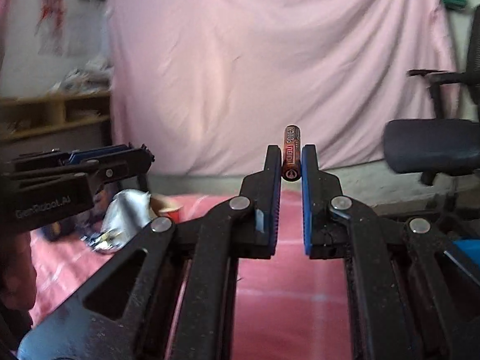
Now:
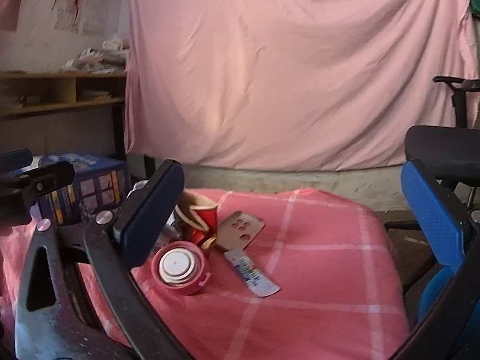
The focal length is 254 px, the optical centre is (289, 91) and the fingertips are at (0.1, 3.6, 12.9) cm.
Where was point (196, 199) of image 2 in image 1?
[164, 203]
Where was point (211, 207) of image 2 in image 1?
[175, 208]
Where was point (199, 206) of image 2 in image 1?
[166, 209]
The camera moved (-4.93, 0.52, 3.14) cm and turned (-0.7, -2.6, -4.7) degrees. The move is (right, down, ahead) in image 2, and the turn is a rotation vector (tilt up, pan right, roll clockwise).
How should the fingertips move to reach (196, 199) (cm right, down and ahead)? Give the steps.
Same point in image 1: (164, 203)
Lens distortion: too large to triangulate
Depth: about 23.2 cm
Right of the camera: about -9.5 cm
Down from the camera: about 11.0 cm
From the fingertips = (right, down, depth) - fingertips = (-9.5, 11.0, 23.2) - (0.1, 3.6, 12.9) = (-9.6, 7.4, 10.3) cm
Between the fingers? no
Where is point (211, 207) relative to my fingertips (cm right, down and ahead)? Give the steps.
Same point in image 1: (175, 208)
Lens distortion: too large to triangulate
Depth: about 22.1 cm
Right of the camera: about -7.6 cm
Down from the camera: about 11.2 cm
From the fingertips = (right, down, depth) - fingertips = (-7.6, 11.2, 22.1) - (0.1, 3.6, 12.9) = (-7.7, 7.6, 9.2) cm
Between the fingers? no
